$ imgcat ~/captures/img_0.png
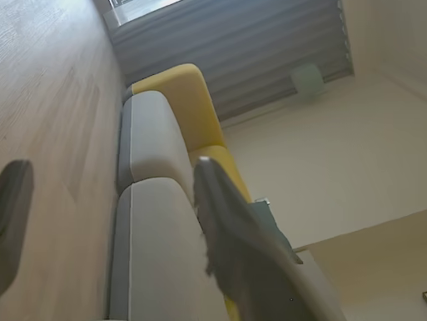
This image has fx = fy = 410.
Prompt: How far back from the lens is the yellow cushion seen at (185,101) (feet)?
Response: roughly 9.9 feet

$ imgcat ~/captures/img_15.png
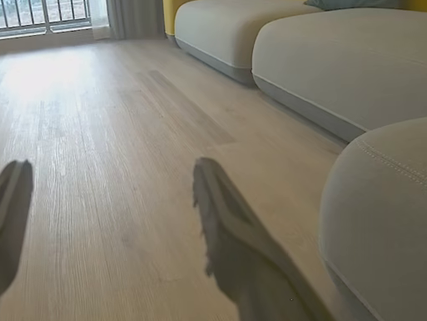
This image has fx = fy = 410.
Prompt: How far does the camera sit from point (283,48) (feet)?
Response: roughly 5.3 feet

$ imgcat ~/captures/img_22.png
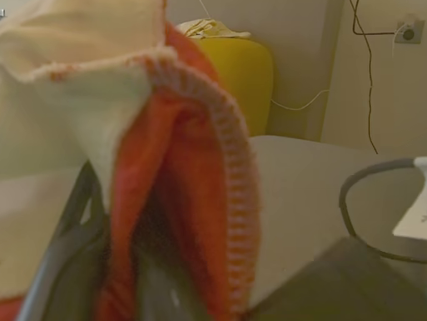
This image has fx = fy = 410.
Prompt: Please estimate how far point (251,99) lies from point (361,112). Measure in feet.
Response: roughly 1.6 feet

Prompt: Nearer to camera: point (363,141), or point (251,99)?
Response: point (251,99)

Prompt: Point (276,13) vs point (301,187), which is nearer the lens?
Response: point (301,187)

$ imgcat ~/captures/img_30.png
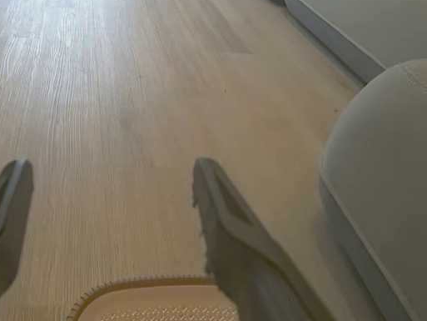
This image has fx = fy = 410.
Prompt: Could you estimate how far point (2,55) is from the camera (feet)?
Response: roughly 3.4 feet

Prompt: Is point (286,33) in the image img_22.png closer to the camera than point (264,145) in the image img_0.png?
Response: yes

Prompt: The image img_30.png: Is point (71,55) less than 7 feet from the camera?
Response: yes

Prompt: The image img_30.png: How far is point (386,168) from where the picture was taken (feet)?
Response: roughly 2.1 feet

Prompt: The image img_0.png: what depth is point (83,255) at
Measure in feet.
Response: roughly 4.5 feet

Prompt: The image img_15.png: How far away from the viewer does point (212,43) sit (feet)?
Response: roughly 7.2 feet

